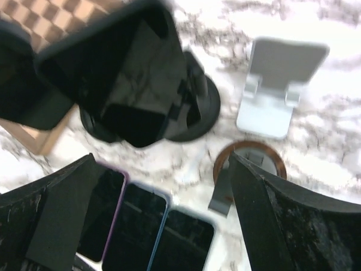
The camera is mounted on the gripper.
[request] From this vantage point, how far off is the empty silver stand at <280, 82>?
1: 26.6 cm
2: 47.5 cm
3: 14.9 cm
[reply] 1
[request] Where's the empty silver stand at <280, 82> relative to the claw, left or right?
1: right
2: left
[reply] 1
